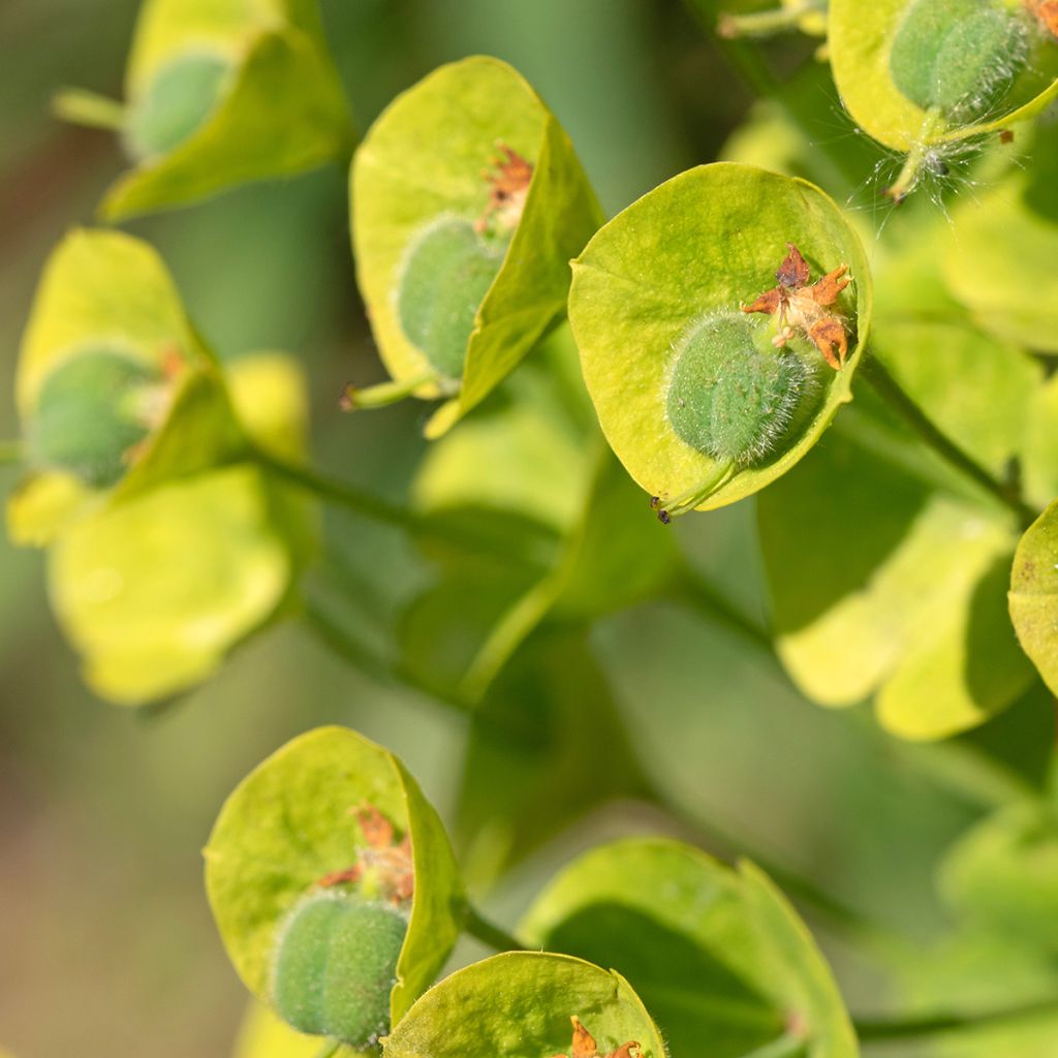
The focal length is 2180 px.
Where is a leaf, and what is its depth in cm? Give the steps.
Location: (905, 546)
Endpoints: (882, 723), (936, 323)
Size in the image = √((936 - 882)² + (723 - 323)²) = 404 px
Actual size ≈ 1.8 cm
Distance from the camera = focal length · actual size / size in the image = 2180 · 1.8 / 404 = 9.7 cm
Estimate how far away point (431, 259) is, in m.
0.092
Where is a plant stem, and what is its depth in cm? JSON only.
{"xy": [942, 439], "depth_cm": 8.6}
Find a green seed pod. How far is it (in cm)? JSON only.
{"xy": [446, 289], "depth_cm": 9.1}
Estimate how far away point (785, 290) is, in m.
0.081
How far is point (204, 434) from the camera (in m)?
0.105
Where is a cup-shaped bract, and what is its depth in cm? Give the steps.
Location: (465, 230)
Endpoints: (442, 431), (484, 59)
Size in the image = √((484 - 442)² + (431 - 59)²) = 374 px
Actual size ≈ 1.6 cm
Distance from the camera = focal length · actual size / size in the image = 2180 · 1.6 / 374 = 9.3 cm
